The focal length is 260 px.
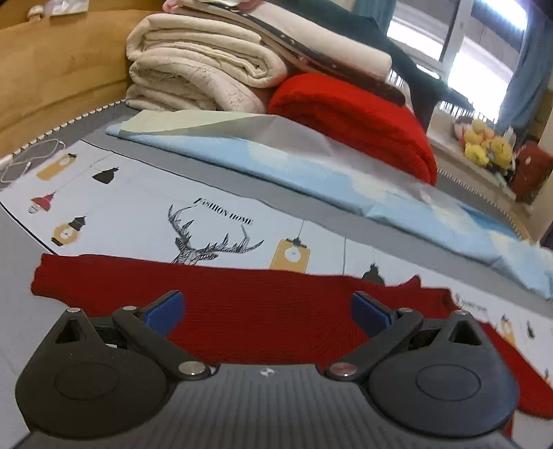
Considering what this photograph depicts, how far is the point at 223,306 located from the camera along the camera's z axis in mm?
343

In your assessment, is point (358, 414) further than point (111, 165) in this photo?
No

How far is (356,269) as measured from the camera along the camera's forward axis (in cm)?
46.6

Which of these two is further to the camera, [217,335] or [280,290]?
[280,290]

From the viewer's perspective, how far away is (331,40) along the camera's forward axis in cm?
61.7

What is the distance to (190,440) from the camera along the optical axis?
3.6 centimetres

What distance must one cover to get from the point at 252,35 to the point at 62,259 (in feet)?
2.542

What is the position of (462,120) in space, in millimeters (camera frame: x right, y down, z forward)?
(1375, -800, 1314)

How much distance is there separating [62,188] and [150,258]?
0.315 metres

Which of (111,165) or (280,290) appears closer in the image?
(280,290)

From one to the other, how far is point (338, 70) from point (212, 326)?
77.0 centimetres

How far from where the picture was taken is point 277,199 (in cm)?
57.1

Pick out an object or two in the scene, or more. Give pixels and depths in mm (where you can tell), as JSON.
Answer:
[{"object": "bed", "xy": [21, 242]}, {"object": "red sweater", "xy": [263, 304], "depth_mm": 360}]

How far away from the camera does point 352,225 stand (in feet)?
1.865

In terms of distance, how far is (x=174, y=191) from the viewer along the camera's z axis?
51.3 centimetres

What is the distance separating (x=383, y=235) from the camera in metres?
0.571

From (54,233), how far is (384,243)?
2.249 ft

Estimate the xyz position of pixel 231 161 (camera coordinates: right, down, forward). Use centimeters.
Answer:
(-9.6, -17.7, 62.4)
